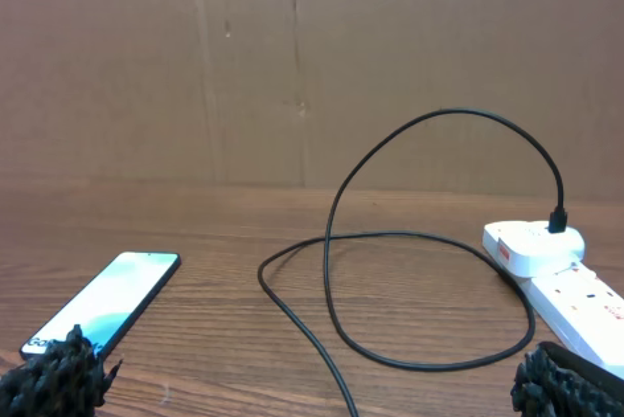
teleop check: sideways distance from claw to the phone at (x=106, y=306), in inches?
8.0 inches left
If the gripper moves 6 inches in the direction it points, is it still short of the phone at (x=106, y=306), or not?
yes
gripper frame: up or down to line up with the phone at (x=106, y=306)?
down
